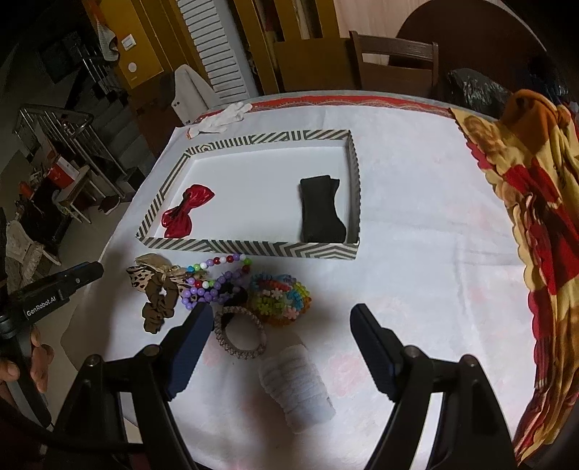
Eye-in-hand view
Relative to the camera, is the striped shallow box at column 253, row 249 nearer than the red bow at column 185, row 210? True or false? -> True.
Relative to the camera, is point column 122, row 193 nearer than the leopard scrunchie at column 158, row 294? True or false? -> False.
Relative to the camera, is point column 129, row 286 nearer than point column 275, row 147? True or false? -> True.
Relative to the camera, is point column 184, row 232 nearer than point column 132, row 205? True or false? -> True.
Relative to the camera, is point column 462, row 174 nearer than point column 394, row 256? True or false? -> False.
